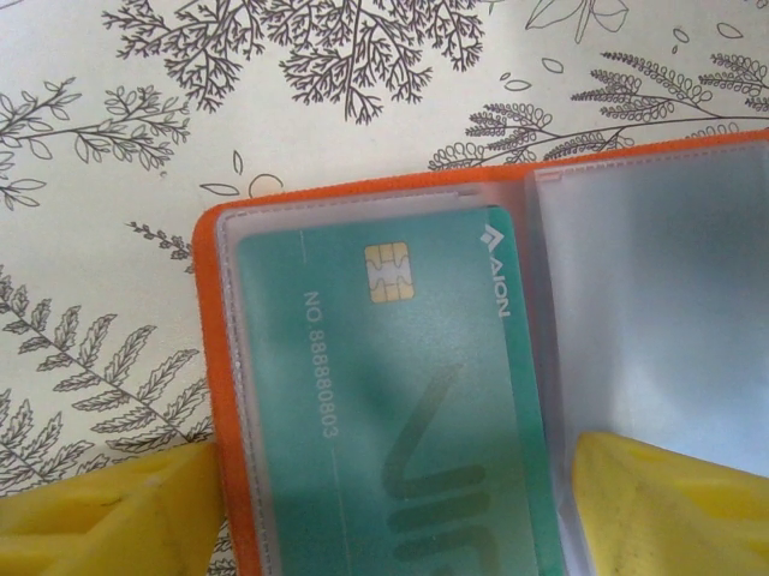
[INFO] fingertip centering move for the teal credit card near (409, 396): Right 0.2 cm, up 1.5 cm.
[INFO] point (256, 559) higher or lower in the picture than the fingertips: Lower.
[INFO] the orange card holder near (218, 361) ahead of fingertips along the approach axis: 0.7 cm.
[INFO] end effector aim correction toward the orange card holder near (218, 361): Left 3.6 cm, up 1.9 cm.
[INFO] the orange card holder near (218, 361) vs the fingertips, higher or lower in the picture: Higher.
